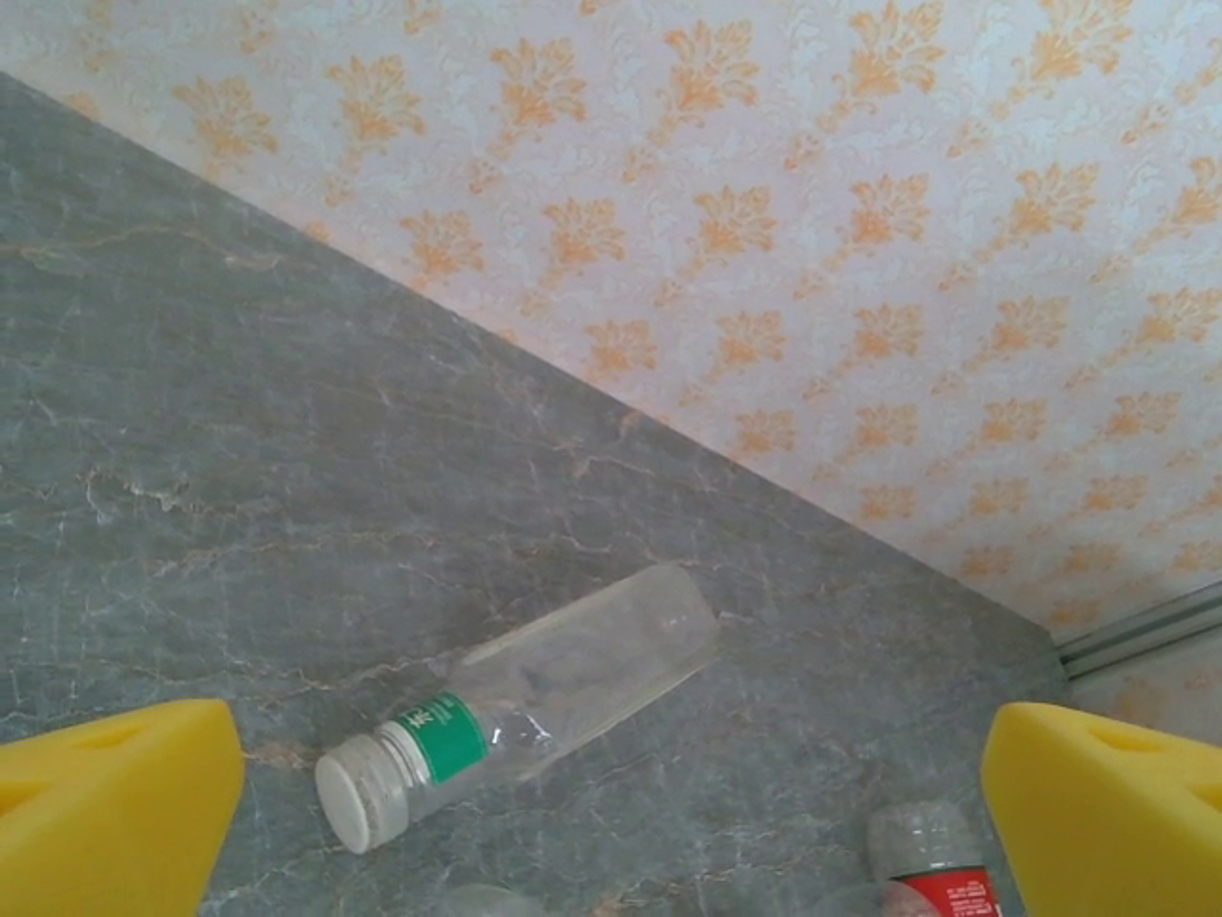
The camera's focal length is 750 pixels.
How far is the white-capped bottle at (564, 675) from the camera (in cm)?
35.3
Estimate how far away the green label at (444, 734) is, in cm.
30.0
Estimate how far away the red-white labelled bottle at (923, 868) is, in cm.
45.2
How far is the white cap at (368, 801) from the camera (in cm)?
27.9
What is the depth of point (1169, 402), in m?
0.56
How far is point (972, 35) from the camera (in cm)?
38.7
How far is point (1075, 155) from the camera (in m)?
0.43
